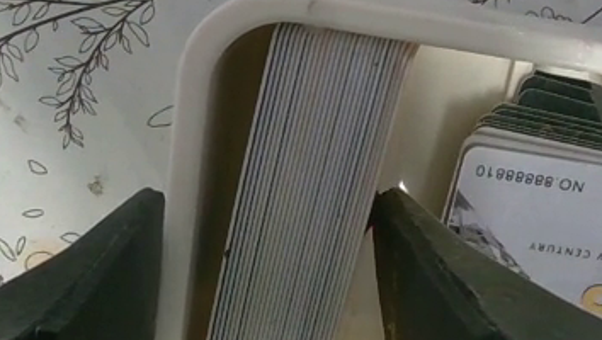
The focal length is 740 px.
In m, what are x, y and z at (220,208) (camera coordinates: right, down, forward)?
(-0.015, 0.007, 0.133)

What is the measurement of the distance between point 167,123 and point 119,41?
0.075ft

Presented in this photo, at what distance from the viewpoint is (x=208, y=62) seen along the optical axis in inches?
4.58

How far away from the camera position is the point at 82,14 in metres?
0.169

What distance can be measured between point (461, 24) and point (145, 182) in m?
0.098

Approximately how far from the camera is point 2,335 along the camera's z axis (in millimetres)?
76

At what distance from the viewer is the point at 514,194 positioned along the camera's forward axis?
17.0cm

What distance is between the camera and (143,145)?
0.181 meters

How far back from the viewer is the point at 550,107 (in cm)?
16.9

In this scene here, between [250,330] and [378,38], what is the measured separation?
5.8cm

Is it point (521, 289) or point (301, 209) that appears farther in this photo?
point (301, 209)

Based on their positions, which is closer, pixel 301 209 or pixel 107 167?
pixel 301 209

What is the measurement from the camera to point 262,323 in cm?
13.7

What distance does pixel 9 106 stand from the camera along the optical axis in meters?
0.177

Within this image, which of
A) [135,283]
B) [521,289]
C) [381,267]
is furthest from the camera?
[381,267]

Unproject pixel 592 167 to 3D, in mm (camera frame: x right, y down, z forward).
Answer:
(65, -1, 168)

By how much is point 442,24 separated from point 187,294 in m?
0.065

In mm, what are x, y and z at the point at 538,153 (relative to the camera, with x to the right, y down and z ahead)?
(53, -4, 167)

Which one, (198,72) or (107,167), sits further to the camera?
(107,167)

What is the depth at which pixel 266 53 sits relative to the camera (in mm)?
124

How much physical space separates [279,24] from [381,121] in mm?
24

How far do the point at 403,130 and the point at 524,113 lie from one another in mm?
28

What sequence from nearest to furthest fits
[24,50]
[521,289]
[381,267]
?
1. [521,289]
2. [381,267]
3. [24,50]
